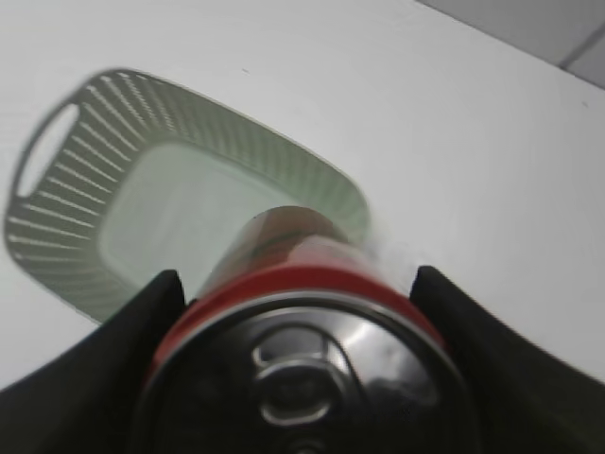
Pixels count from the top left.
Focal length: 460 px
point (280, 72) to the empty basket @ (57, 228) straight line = 208 millimeters
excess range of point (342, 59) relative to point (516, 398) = 322 millimeters
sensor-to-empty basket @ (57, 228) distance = 324 millimeters
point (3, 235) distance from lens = 288 millimeters
